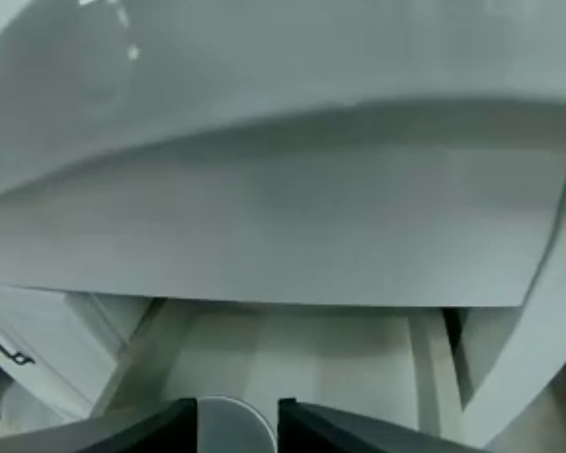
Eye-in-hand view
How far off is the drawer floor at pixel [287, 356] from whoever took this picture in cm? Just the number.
25.9

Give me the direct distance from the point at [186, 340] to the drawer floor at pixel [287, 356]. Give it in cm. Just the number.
11.1

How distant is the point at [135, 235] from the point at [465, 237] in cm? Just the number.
14.6

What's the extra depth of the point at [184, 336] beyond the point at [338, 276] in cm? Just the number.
16.1

